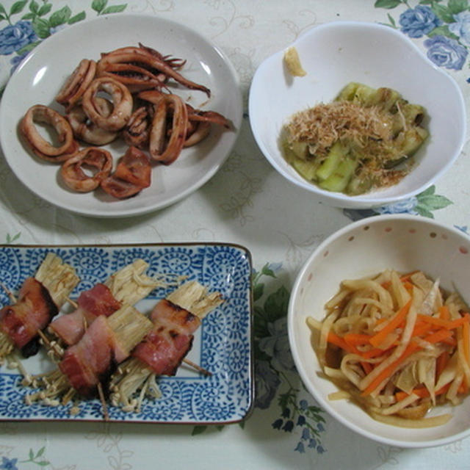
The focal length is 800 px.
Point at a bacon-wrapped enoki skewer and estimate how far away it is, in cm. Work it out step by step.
Location: (163, 344)
Endpoints: (119, 405), (204, 287)
Size in the image = √((204 - 119)² + (405 - 287)²) = 145 px
Physical size ≈ 9.7 cm
Distance = focal length · physical size / size in the image = 800 · 9.7 / 145 = 53.5 cm
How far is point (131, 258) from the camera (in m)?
0.573
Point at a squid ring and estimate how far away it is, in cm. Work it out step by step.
Location: (175, 131)
Endpoints: (163, 164), (173, 95)
Size in the image = √((173 - 163)² + (164 - 95)²) = 70 px
Physical size ≈ 5.1 cm
Distance = focal length · physical size / size in the image = 800 · 5.1 / 70 = 58.3 cm
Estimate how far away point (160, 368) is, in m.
0.525
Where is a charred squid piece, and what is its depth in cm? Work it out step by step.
Location: (141, 70)
Endpoints: (100, 59), (208, 89)
Size in the image = √((208 - 100)² + (89 - 59)²) = 112 px
Physical size ≈ 8.6 cm
Distance = focal length · physical size / size in the image = 800 · 8.6 / 112 = 61.4 cm
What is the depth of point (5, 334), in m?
0.548
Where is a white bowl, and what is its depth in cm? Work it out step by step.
Location: (372, 70)
Endpoints: (255, 76), (465, 124)
Size in the image = √((465 - 255)² + (124 - 76)²) = 215 px
Physical size ≈ 16.0 cm
Distance = focal length · physical size / size in the image = 800 · 16.0 / 215 = 59.5 cm
